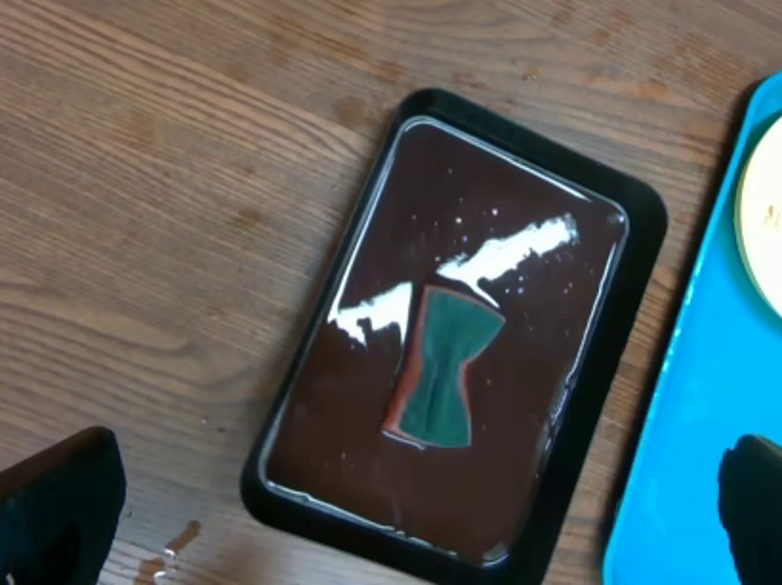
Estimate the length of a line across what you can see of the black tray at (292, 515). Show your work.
Actual size ~ 19.2 cm
Edge pixels: (321, 292), (600, 411)
Size in pixels = sqrt((600 - 321)**2 + (411 - 292)**2) = 303 px
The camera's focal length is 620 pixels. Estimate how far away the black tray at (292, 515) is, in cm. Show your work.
Depth = focal length * actual size / size in pixels = 620 * 19.2 / 303 = 39.3 cm
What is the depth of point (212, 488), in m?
0.371
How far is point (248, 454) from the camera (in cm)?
37.5
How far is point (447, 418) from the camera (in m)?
0.396
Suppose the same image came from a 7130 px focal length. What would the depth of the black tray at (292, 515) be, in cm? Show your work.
Depth = focal length * actual size / size in pixels = 7130 * 19.2 / 303 = 451.8 cm
